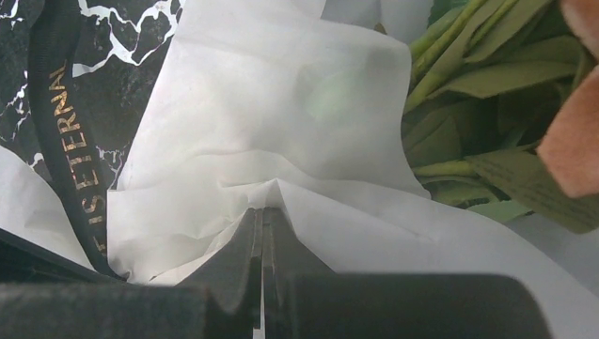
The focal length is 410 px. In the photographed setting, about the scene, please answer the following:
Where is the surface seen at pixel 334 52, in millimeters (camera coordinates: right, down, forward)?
(8, -29, 100)

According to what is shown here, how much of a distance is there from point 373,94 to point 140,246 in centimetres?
10.1

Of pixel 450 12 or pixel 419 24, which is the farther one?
pixel 419 24

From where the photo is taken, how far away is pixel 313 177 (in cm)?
12.3

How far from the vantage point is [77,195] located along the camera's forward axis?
0.21 meters

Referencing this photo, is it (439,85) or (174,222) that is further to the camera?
(174,222)

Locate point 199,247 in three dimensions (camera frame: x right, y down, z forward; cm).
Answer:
(-3.7, 2.8, 14.7)

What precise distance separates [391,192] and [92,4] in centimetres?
15.4

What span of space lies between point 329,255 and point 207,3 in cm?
7.7

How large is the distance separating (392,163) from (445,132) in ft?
0.05

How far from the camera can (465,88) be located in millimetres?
86

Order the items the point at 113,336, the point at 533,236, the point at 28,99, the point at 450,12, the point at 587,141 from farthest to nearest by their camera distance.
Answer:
1. the point at 28,99
2. the point at 533,236
3. the point at 450,12
4. the point at 587,141
5. the point at 113,336

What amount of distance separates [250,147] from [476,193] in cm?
6.9

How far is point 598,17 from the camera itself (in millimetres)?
62

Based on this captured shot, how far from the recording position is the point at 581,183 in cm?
6.9

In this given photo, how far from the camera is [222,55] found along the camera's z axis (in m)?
0.12

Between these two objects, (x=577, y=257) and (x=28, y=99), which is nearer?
(x=577, y=257)

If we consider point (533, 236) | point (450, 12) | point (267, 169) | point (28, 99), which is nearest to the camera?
point (450, 12)

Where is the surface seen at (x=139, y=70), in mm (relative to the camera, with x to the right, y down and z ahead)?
(-69, -43, 171)

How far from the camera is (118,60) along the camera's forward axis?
174 mm

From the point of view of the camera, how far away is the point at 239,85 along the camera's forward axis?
0.12 m

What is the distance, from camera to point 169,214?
14.1 cm

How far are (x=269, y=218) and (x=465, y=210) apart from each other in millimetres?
57
